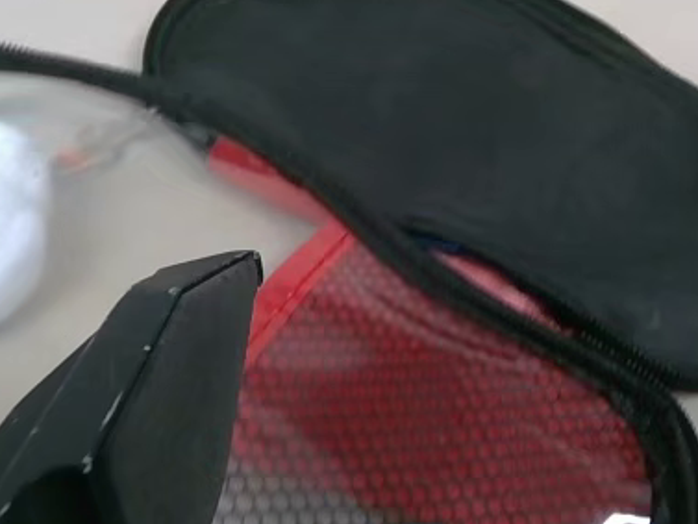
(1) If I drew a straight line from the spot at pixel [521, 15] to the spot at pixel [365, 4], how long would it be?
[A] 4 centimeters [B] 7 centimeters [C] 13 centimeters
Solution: B
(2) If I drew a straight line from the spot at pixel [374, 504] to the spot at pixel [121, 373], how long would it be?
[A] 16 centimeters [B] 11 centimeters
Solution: B
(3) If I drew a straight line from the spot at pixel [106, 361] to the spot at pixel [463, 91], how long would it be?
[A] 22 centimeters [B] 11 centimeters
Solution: A
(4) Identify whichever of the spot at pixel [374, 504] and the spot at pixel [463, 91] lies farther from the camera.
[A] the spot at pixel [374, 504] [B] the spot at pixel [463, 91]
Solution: B
